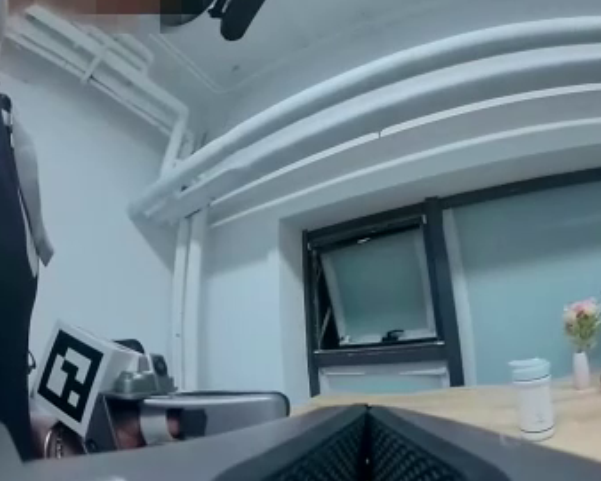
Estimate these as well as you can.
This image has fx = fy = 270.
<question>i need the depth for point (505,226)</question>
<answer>Roughly 1.248 m.</answer>
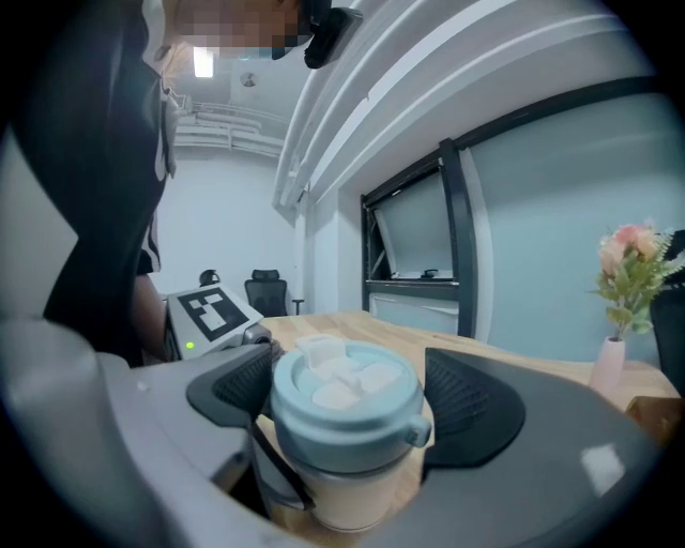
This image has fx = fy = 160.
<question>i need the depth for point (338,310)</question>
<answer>Roughly 1.368 m.</answer>
